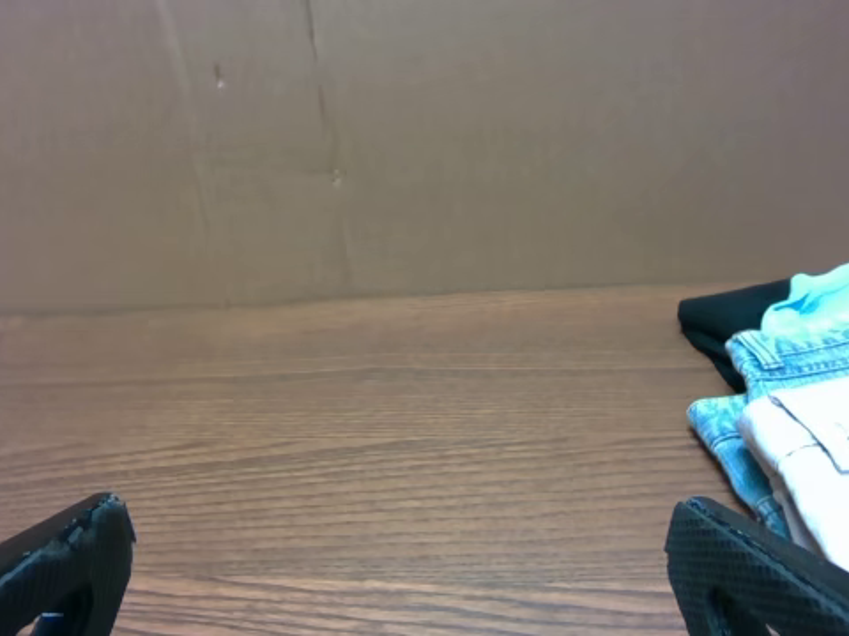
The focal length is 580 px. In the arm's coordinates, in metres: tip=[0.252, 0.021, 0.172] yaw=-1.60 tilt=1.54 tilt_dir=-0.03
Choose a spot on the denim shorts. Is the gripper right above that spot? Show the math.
Denim shorts: pixel (833, 347)
Where the gripper would land: below the image
Gap right in the image ≈ 0.267 m
Gap up in the image ≈ 0.250 m
Image right, in the arm's axes = (cos(yaw), sin(yaw)) = (cos(-1.60), sin(-1.60)) = (-0.029, -1.000)
Image up, in the arm's axes = (-sin(yaw), cos(yaw)) = (1.000, -0.029)
Move = gap right × image right + gap up × image up = 0.267 × (-0.029, -1.000) + 0.250 × (1.000, -0.029) = (0.242, -0.274) m
Target = tip + move = (0.252, 0.021) + (0.242, -0.274) = (0.494, -0.253) m
Distance to move = √(0.242² + (-0.274)²) = 0.366 m
Lined up (within 0.02 m)? 0.366 ≥ 0.02, so no
